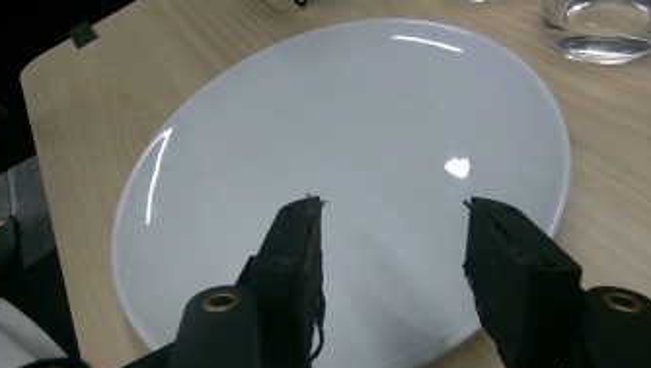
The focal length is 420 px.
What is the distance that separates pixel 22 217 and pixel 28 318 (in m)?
1.34

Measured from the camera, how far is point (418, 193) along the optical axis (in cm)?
18.3

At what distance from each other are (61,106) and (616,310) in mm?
389

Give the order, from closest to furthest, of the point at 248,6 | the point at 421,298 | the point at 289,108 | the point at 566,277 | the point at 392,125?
the point at 566,277, the point at 421,298, the point at 392,125, the point at 289,108, the point at 248,6

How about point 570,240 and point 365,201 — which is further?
point 365,201

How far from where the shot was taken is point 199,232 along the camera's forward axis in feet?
0.67

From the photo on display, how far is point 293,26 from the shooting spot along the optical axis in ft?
1.03

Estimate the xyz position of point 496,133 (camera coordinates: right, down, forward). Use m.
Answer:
(0.075, -0.022, 0.182)

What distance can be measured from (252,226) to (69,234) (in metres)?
0.12

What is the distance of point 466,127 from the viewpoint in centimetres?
19.3

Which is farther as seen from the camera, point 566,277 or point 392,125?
point 392,125

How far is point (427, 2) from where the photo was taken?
0.926 feet

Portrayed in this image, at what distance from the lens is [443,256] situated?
15.9 centimetres

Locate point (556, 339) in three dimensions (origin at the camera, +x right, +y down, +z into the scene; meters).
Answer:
(0.039, 0.026, 0.067)

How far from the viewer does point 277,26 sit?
1.056 feet

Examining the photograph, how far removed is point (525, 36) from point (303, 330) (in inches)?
8.90

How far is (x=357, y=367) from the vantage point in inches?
5.40

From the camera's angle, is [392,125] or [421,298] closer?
[421,298]

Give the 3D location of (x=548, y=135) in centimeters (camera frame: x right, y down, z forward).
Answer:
(8.8, -1.9, 16.1)

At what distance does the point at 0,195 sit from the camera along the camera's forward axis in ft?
4.95

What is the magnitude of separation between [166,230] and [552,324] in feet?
0.58

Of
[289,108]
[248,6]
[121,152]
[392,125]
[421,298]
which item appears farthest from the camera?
[248,6]

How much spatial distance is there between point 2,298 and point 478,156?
352 mm
